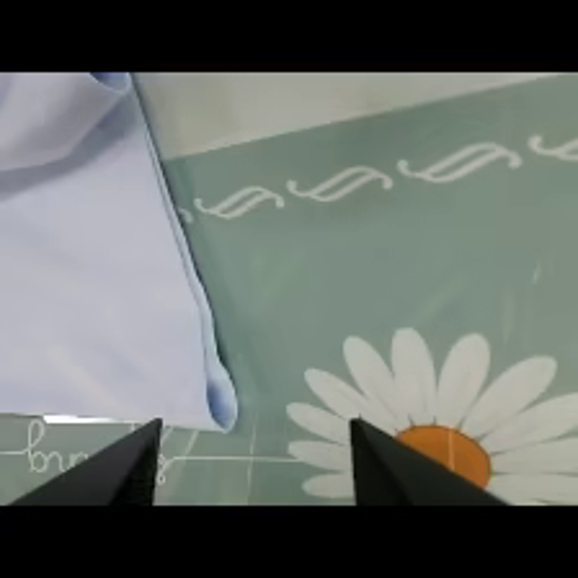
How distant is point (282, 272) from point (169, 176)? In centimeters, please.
About 5.2 cm apart.
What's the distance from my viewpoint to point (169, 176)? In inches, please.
It's about 8.2 in away.
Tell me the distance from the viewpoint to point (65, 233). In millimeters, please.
Depth: 238 mm.
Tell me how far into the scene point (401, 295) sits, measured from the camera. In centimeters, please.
I'd estimate 19.7 cm.
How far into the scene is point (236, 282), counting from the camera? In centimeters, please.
Depth: 21.9 cm.
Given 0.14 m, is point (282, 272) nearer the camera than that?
no
